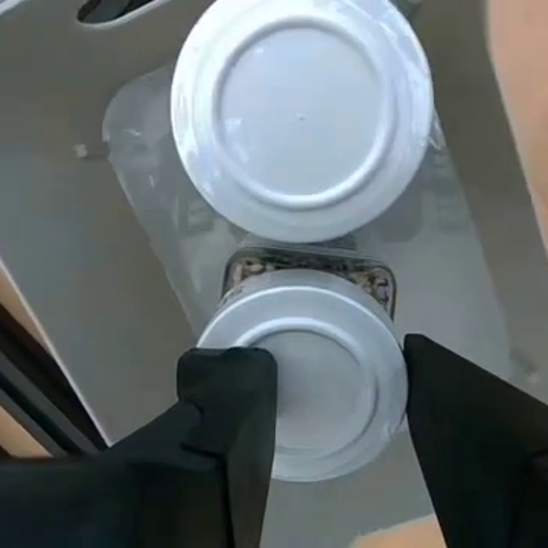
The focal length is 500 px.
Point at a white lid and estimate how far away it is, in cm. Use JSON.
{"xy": [303, 86], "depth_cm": 7.6}
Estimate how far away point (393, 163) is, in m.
0.08
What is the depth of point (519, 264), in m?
0.19
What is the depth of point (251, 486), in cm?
7.9
